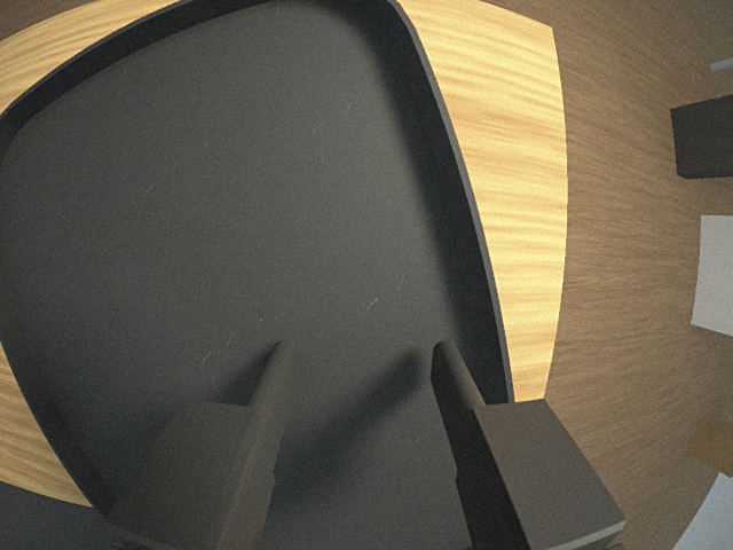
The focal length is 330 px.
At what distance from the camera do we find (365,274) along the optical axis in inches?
4.32

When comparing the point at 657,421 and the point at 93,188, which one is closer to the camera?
the point at 93,188

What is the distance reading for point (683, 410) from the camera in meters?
1.187

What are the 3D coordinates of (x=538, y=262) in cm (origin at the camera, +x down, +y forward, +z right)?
(-0.5, 12.4, 7.0)

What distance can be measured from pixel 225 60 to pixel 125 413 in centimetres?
13.7

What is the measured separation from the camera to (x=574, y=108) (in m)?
0.822

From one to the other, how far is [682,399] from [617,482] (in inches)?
23.06

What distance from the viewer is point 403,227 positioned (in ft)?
0.360

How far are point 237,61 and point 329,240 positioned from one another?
7.1 cm

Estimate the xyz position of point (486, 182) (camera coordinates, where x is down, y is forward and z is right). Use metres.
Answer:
(-0.034, 0.116, 0.045)

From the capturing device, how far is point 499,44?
11.0cm

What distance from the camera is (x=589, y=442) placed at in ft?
3.342

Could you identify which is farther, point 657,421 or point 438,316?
point 657,421

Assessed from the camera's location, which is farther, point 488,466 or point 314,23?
point 314,23

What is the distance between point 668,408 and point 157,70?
2091 millimetres

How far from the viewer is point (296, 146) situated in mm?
100

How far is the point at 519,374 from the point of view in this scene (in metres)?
0.130

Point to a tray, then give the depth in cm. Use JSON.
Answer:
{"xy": [245, 243], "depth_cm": 10.2}
